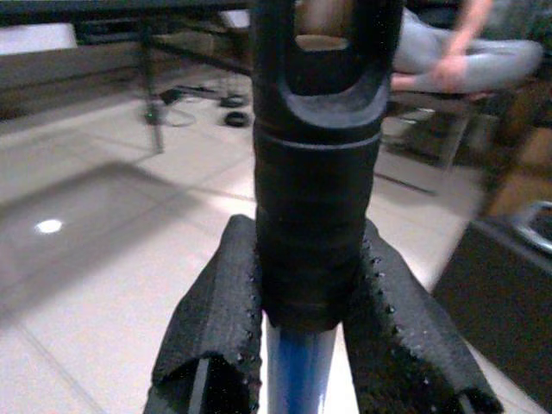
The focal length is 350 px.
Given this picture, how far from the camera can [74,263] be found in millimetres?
957

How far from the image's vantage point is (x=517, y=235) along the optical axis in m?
0.772

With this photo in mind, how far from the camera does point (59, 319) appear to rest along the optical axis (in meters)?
0.825

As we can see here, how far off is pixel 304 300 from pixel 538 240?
0.848 meters

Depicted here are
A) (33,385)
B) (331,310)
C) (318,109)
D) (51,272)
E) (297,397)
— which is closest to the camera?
(318,109)

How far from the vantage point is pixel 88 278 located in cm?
92.2

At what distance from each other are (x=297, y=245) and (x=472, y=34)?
143.3 cm

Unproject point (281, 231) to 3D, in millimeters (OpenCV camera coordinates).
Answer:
(1, 5, 67)

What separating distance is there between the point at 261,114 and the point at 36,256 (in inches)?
44.59

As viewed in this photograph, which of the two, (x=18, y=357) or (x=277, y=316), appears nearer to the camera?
(x=277, y=316)

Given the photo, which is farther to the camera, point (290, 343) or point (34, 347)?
point (34, 347)

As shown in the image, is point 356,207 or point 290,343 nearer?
point 356,207

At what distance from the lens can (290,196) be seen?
0.062 m

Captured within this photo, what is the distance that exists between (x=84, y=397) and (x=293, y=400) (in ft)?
2.552

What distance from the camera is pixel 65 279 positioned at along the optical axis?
0.914 m

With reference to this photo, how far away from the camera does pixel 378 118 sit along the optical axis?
0.060 meters

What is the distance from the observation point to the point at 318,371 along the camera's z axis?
0.100 meters

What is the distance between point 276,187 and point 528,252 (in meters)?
0.860

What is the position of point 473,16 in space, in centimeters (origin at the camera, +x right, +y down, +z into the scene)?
(67.3, -63.7, 119.2)

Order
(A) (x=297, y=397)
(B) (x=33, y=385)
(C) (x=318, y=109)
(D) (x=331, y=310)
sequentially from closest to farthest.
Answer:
(C) (x=318, y=109), (D) (x=331, y=310), (A) (x=297, y=397), (B) (x=33, y=385)

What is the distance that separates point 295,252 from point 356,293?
0.056 feet

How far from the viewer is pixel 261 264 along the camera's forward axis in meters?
0.076

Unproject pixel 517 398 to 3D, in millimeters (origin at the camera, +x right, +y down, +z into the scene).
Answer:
(537, 436, 778)
